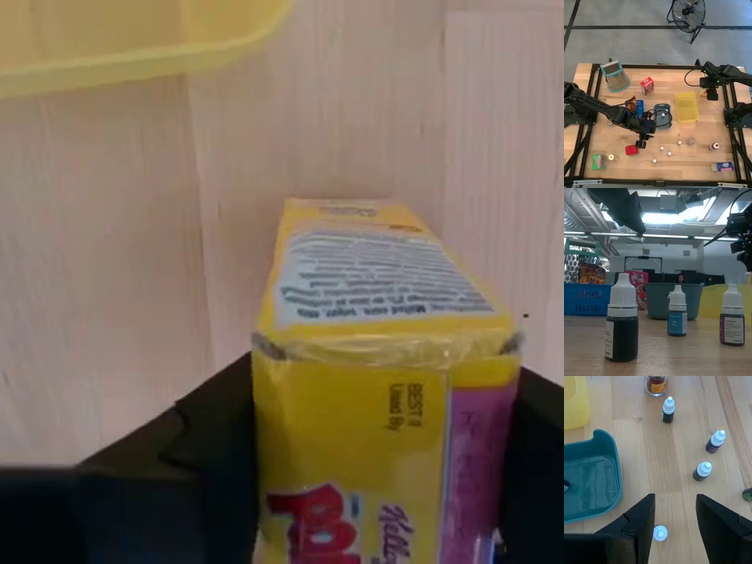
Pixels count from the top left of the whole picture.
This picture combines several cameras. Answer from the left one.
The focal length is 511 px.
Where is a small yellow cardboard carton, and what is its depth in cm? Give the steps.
Location: (375, 368)
Opposite edges: (252, 381), (517, 381)
Apparent size = 517 - 252 = 265 px
Real size ≈ 4.0 cm
Distance from the camera = focal length * real size / apparent size = 511 * 4.0 / 265 = 7.7 cm
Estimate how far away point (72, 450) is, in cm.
20.1
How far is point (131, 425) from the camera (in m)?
0.20
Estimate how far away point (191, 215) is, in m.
0.19
